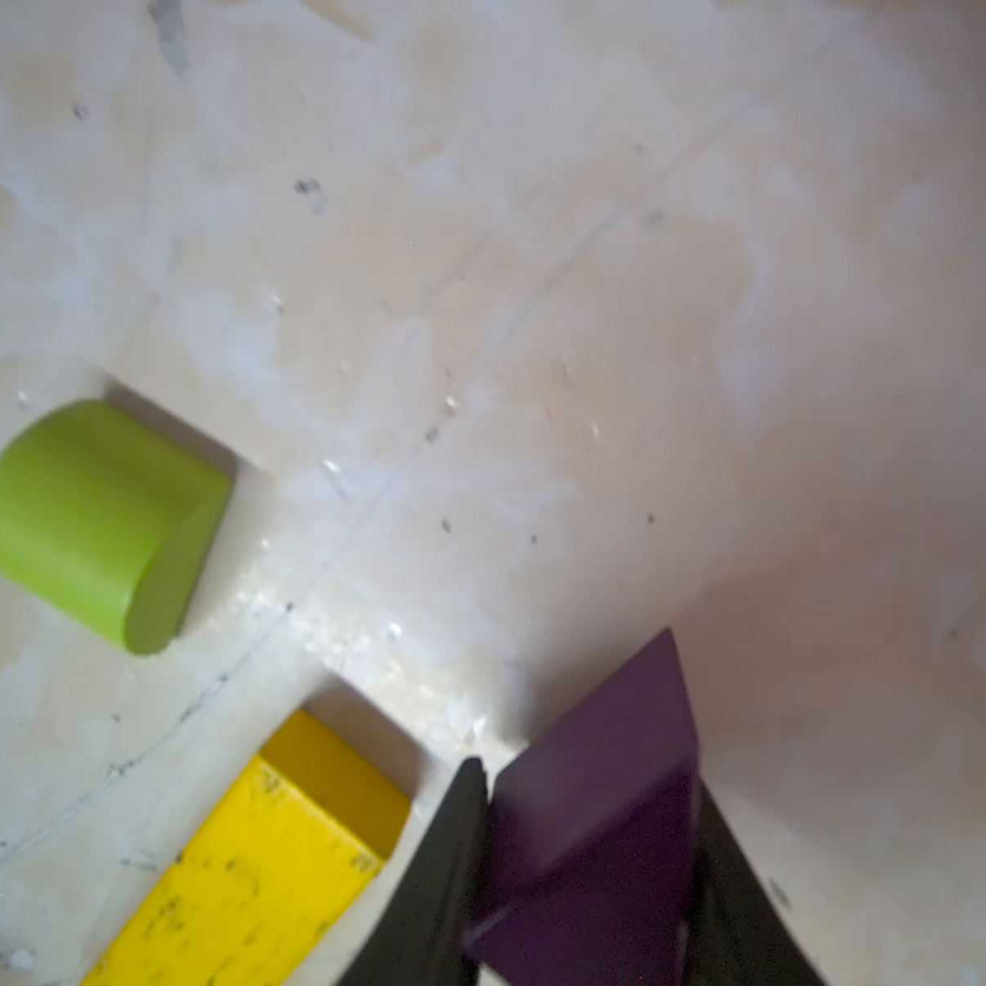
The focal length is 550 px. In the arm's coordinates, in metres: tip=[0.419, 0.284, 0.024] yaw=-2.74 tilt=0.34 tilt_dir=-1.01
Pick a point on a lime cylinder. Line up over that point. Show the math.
Lime cylinder: at (99, 508)
Going straight down, the gripper lands at: (553, 803)
Gap right in the picture ~ -0.075 m
Gap up in the picture ~ 0.047 m
Picture right, in the arm's axes = (cos(yaw), sin(yaw)) = (cos(-2.74), sin(-2.74)) = (-0.920, -0.391)
Picture up, in the arm's axes = (-sin(yaw), cos(yaw)) = (0.391, -0.920)
Move = gap right * picture right + gap up * picture up = -0.075 * (-0.920, -0.391) + 0.047 * (0.391, -0.920) = (0.087, -0.014) m
Target = tip + move = (0.419, 0.284) + (0.087, -0.014) = (0.506, 0.270) m
Length of the move = sqrt(0.087**2 + (-0.014)**2) = 0.088 m
Lined up before the move (within 0.02 m)? 0.088 >= 0.02, so no
